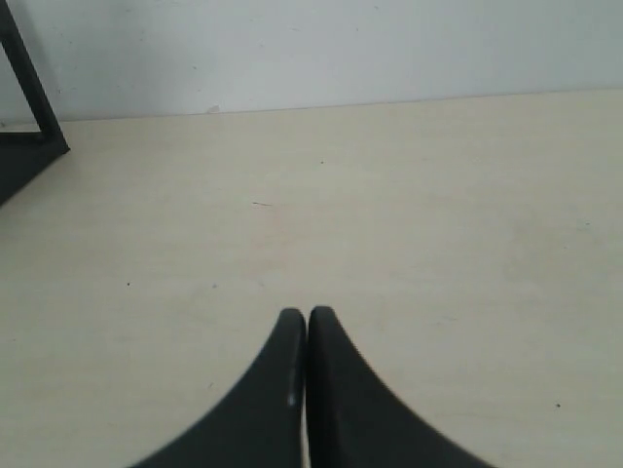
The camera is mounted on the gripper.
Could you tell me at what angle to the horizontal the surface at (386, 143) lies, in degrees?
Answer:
0
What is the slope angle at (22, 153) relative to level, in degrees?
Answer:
2
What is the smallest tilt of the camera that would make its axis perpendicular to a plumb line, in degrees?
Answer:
37
